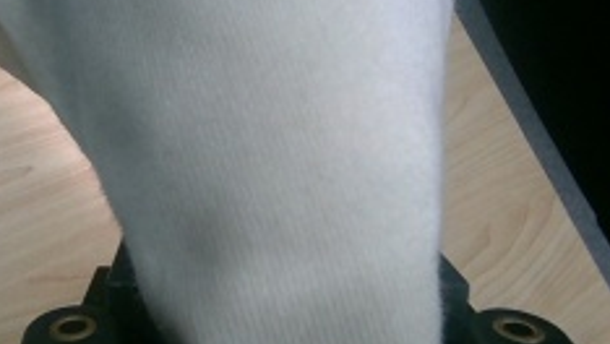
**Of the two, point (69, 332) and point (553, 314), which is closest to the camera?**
Point (69, 332)

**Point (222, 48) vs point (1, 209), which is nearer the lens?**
Point (222, 48)

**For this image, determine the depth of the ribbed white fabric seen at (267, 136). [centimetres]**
6.4 cm

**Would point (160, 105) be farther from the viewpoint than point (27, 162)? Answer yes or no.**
No

